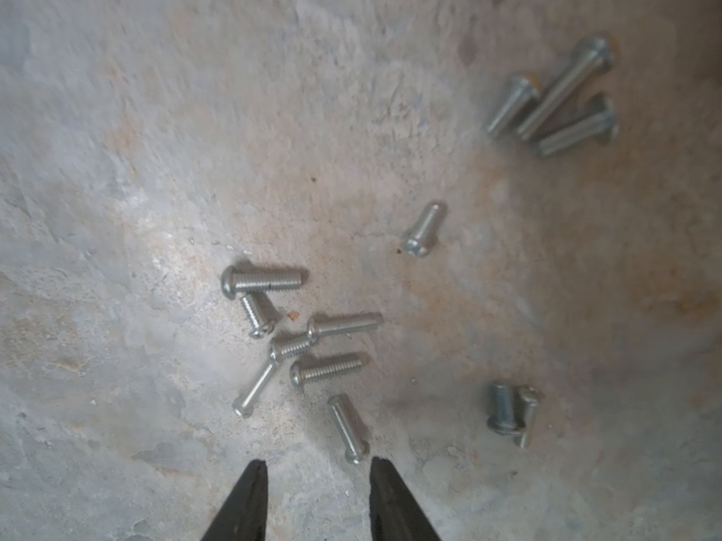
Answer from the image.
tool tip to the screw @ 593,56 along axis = 3.2 cm
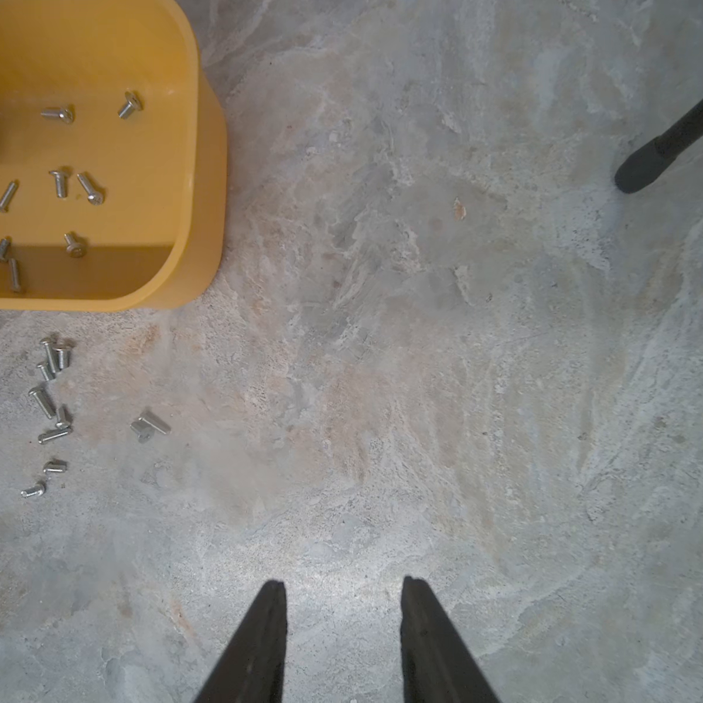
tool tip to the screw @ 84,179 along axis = 24.0 cm
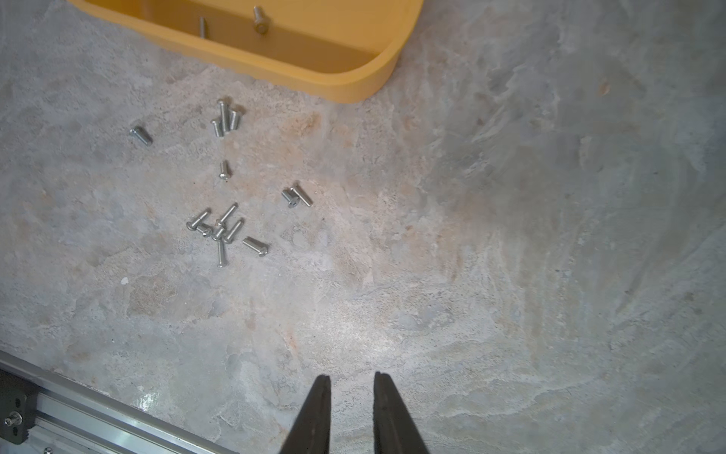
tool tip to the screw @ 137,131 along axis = 18.6 cm
